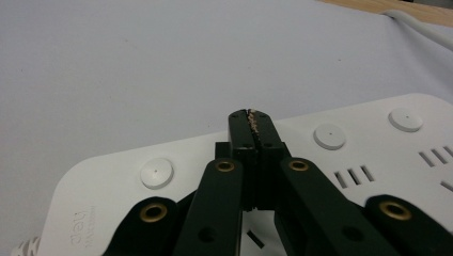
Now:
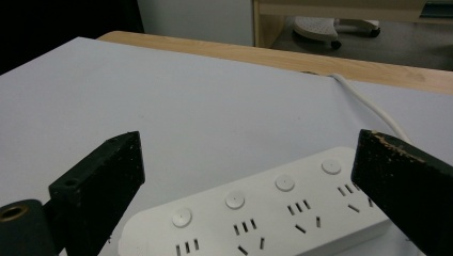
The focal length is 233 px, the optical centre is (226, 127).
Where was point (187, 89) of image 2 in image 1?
[190, 15]
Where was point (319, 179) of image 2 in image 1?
[388, 137]
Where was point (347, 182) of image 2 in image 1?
[436, 147]
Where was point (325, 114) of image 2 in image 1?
[376, 59]
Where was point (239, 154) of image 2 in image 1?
[253, 97]
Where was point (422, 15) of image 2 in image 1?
out of view
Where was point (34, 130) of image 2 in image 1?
out of view
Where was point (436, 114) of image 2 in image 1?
out of view
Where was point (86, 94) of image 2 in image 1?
[59, 11]
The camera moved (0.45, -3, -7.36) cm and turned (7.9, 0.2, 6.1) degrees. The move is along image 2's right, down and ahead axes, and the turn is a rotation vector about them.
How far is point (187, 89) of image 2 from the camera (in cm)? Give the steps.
Same point in image 1: (190, 15)
Lens distortion: small
With the camera's turn undone = (190, 15) rotated by (-7.9, -0.2, -6.1) degrees = (182, 56)
Shift in y = 56 − 89 = -33 px
Pixels from centre = 56 − 127 = -71 px
Depth = (focal length × move down − pixels from centre × move ahead) ÷ shift = (233 × (-3) − (-71) × (-7.36)) ÷ (-33) = (-699 − 522.56) ÷ (-33) = -1221.56 ÷ (-33) = 37.0 cm
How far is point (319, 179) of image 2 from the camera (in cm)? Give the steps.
Same point in image 1: (388, 137)
Lens distortion: small
With the camera's turn undone = (388, 137) rotated by (-7.9, -0.2, -6.1) degrees = (390, 152)
Shift in x = 390 − 319 = 71 px
Pixels from centre = 390 − 226 = 164 px
Depth = (focal length × move right − pixels from centre × move ahead) ÷ shift = (233 × 0.45 − 164 × (-7.36)) ÷ 71 = (104.85 − (-1207.04)) ÷ 71 = 1311.89 ÷ 71 = 18.5 cm
